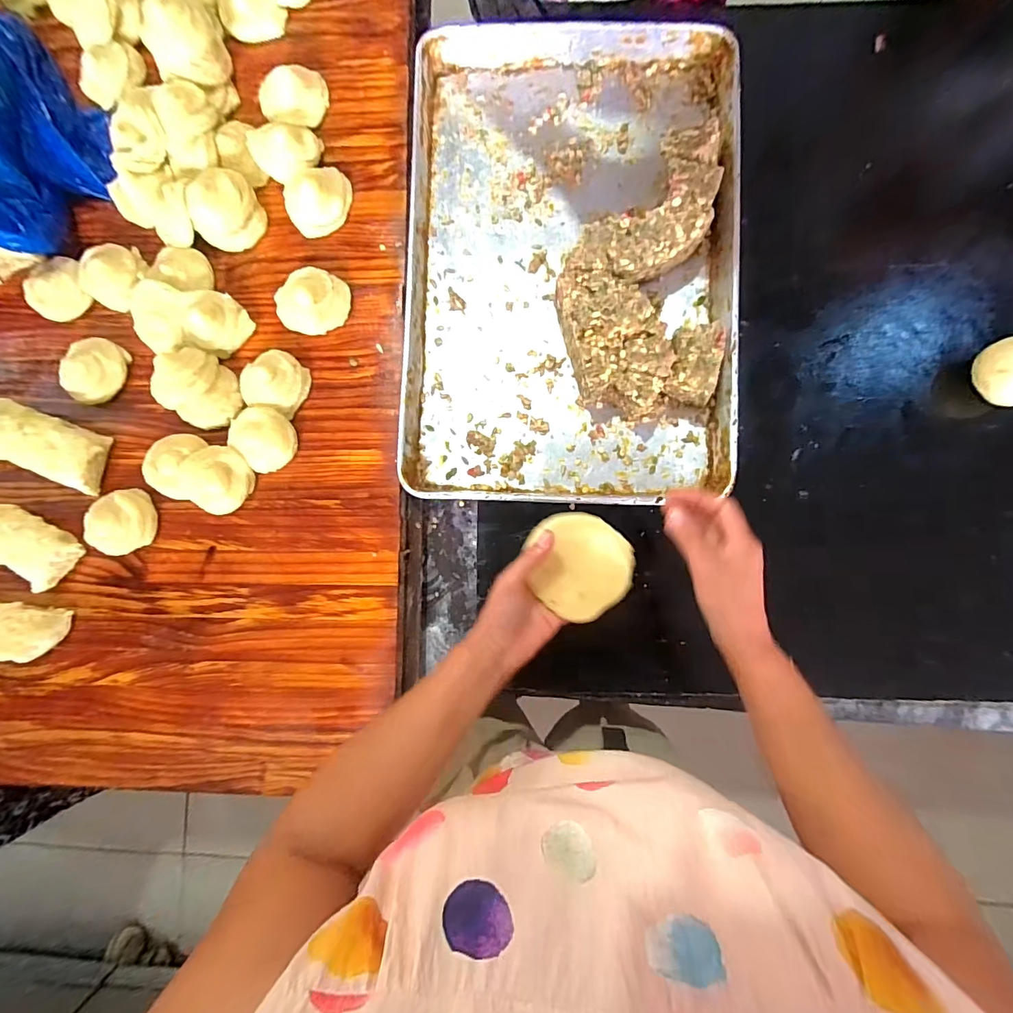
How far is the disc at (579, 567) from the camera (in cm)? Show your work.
Edge pixels: (579, 511), (579, 624)
Actual span ~ 11.0 cm
Span in the image = 624 - 511 = 113 px
Focal length ~ 460 px
Distance = focal length * actual span / span in the image = 460 * 11.0 / 113 = 44.8 cm
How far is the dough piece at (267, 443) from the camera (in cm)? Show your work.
Edge pixels: (240, 412), (288, 463)
Actual span ~ 8.6 cm
Span in the image = sqrt((288 - 240)**2 + (463 - 412)**2) = 70 px
Distance = focal length * actual span / span in the image = 460 * 8.6 / 70 = 56.5 cm
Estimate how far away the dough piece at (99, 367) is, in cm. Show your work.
Edge pixels: (58, 371), (128, 371)
Actual span ~ 9.1 cm
Span in the image = 128 - 58 = 70 px
Distance = focal length * actual span / span in the image = 460 * 9.1 / 70 = 59.8 cm
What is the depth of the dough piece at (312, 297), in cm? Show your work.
Edge pixels: (273, 299), (352, 299)
Actual span ~ 9.8 cm
Span in the image = 352 - 273 = 79 px
Distance = focal length * actual span / span in the image = 460 * 9.8 / 79 = 57.1 cm
